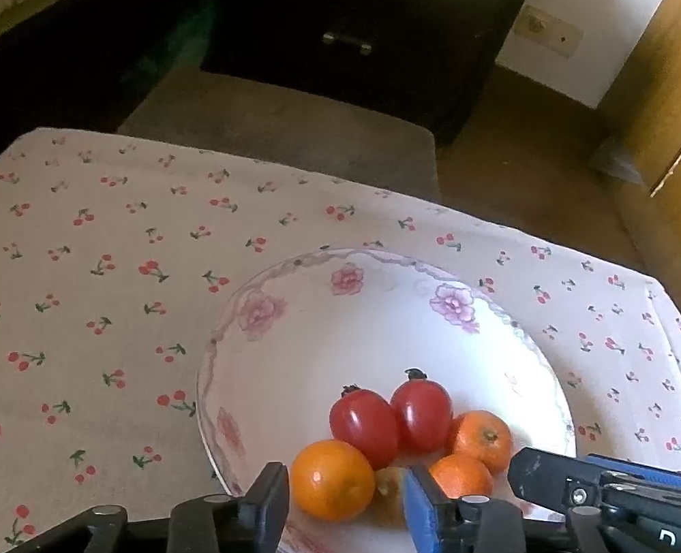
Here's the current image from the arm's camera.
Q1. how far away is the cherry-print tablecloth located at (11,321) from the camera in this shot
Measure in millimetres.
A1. About 229 millimetres.

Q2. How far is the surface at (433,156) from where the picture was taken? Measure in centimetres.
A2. 48.4 centimetres or so.

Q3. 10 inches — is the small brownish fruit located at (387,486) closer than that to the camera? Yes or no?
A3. yes

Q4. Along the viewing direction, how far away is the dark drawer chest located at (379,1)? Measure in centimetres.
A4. Roughly 85.7 centimetres from the viewpoint.

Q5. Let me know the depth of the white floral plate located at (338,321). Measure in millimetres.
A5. It's about 277 millimetres away.

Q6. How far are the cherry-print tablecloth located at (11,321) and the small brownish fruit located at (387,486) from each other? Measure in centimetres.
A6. Approximately 20.8 centimetres.

